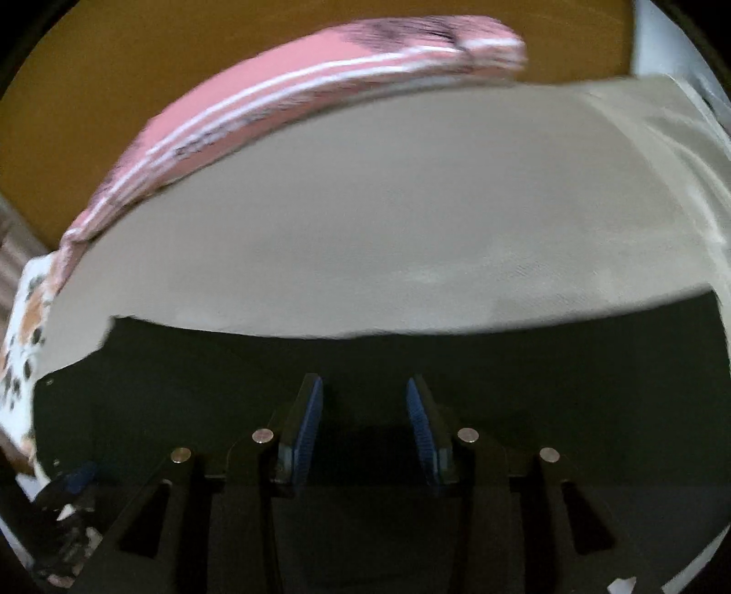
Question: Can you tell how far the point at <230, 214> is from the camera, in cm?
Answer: 23.6 centimeters

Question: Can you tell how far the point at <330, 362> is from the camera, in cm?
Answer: 14.2 centimeters

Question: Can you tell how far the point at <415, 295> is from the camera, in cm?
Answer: 14.8 centimeters

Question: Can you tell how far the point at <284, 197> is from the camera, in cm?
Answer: 22.2 centimeters

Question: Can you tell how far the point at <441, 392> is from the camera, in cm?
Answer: 12.2 centimeters

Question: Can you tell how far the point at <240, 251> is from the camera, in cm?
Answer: 20.5 centimeters

